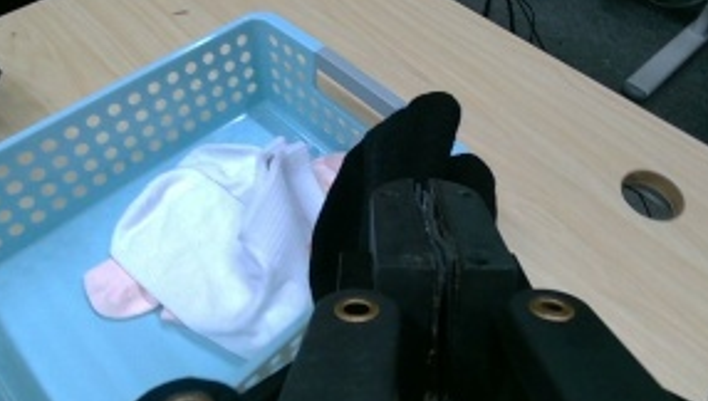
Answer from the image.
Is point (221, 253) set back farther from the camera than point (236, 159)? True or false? False.
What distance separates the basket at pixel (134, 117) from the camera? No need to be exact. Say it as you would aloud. Thirty-seven centimetres.
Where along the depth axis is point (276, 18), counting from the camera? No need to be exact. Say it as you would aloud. Forty centimetres.
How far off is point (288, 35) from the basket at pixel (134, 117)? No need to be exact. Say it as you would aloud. Twelve centimetres.
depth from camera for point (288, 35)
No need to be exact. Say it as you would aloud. Thirty-nine centimetres.
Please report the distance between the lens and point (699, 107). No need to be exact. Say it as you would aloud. One hundred thirty-five centimetres.
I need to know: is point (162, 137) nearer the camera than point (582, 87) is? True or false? True.
